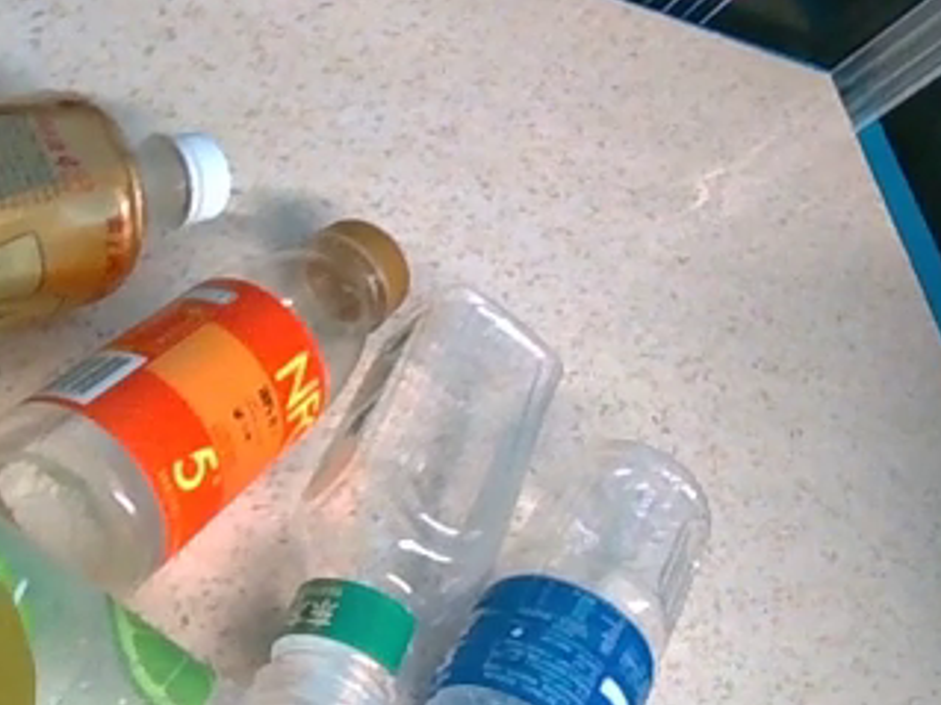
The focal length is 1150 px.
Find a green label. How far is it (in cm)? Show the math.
Position in the image: (346, 612)
Opposite edges: (297, 599), (411, 640)
Size in the image = sqrt((411 - 297)^2 + (640 - 599)^2) = 121 px
True size ≈ 3.5 cm
Depth = focal length * true size / size in the image = 1150 * 3.5 / 121 = 33.3 cm
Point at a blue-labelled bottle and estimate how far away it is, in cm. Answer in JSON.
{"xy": [541, 691], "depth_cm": 34.0}
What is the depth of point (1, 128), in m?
0.31
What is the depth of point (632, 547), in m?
0.39
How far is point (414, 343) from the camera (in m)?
0.39
